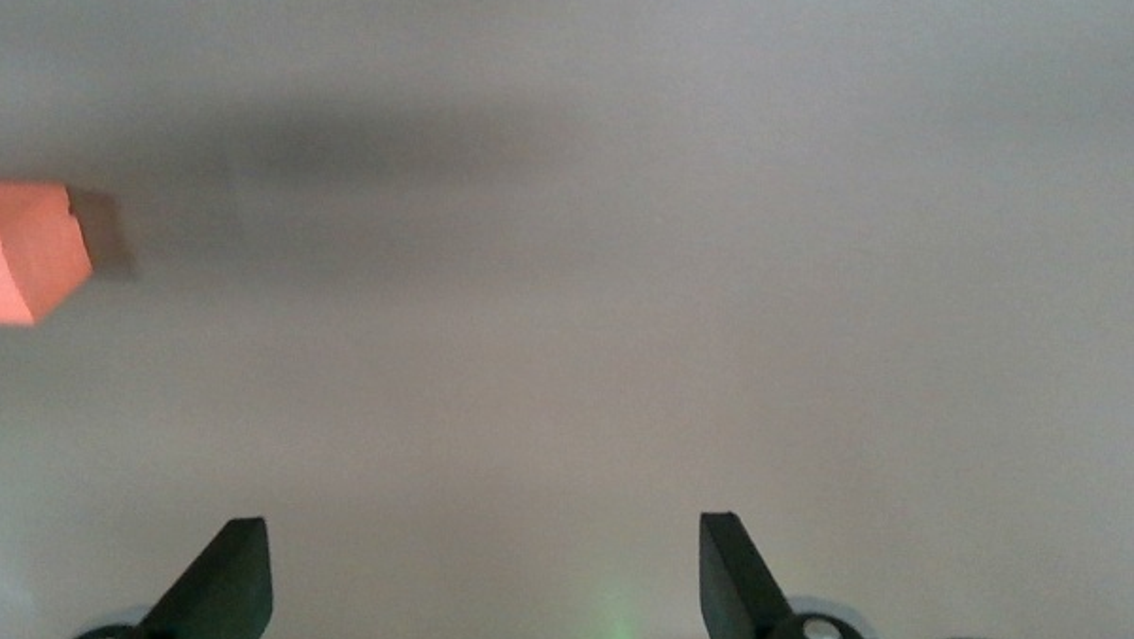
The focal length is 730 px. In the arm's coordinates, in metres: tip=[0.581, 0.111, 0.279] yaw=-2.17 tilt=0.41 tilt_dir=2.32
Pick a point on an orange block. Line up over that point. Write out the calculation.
Orange block: pixel (6, 256)
Where the gripper would land: (555, 114)
Offset right in the image ≈ -0.304 m
Offset up in the image ≈ -0.064 m
Image right, in the arm's axes = (cos(yaw), sin(yaw)) = (cos(-2.17), sin(-2.17)) = (-0.564, -0.826)
Image up, in the arm's axes = (-sin(yaw), cos(yaw)) = (0.826, -0.564)
Move = offset right · image right + offset up · image up = -0.304 · (-0.564, -0.826) + (-0.064) · (0.826, -0.564) = (0.119, 0.287) m
Target = tip + move = (0.581, 0.111) + (0.119, 0.287) = (0.700, 0.398) m
Distance to move = √(0.119² + 0.287²) = 0.311 m
Lined up before moving (within 0.02 m)? 0.311 ≥ 0.02, so no
